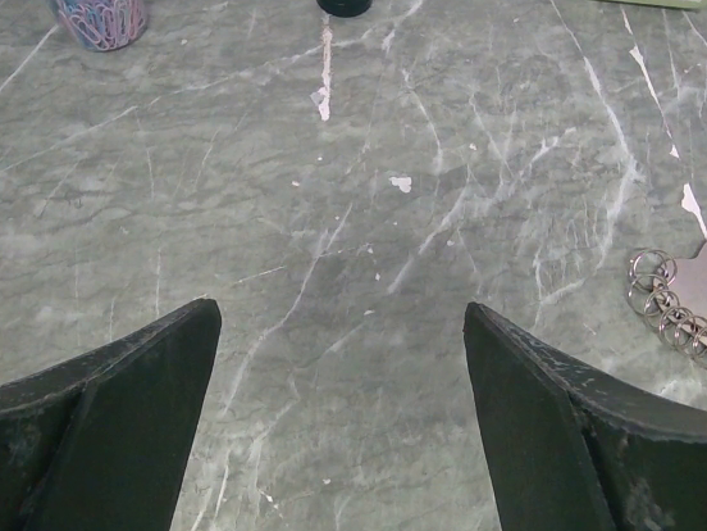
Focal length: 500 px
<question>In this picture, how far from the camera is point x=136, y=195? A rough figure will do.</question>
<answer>about 29cm</answer>
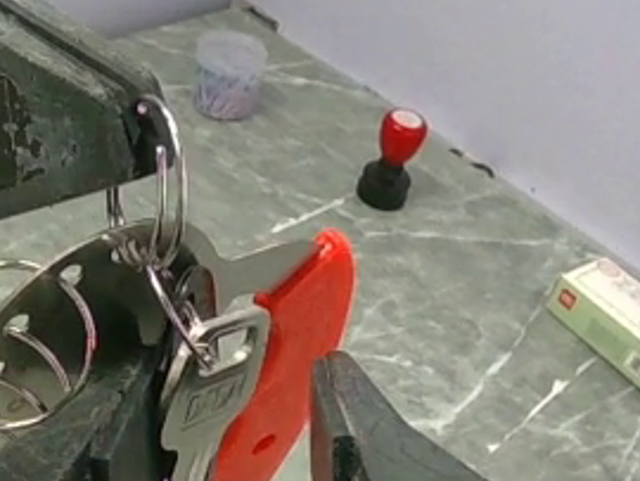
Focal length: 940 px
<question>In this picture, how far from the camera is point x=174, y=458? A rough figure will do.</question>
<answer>about 14cm</answer>
